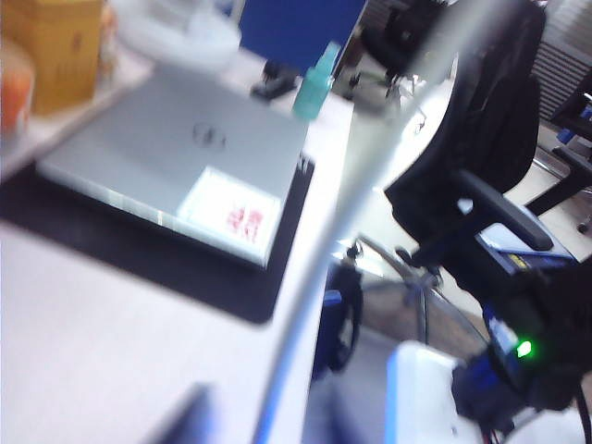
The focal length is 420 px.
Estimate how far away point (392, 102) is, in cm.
312.9
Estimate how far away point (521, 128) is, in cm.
120.1
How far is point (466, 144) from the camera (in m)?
1.164
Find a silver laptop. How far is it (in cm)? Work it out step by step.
Pixel: (190, 156)
Edges: (97, 116), (287, 193)
Span in pixels = sqrt((287 - 97)**2 + (193 - 116)**2) = 205 px
Physical span ~ 22.5 cm
Distance from the camera = focal length * physical span / span in pixels = 420 * 22.5 / 205 = 46.1 cm
